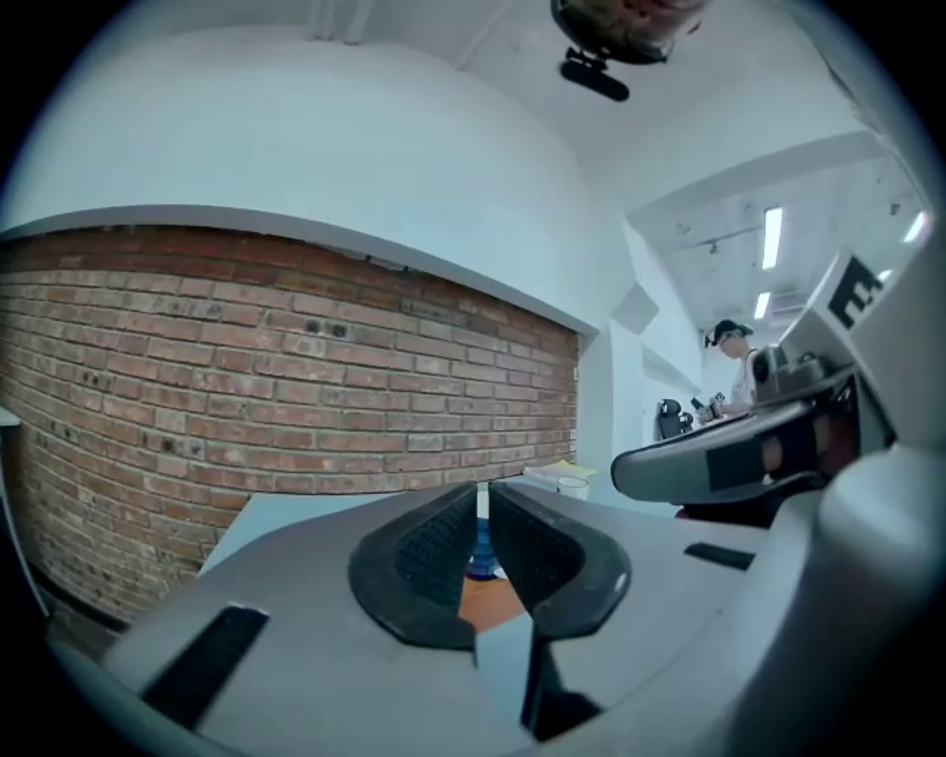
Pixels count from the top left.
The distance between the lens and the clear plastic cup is 47cm.
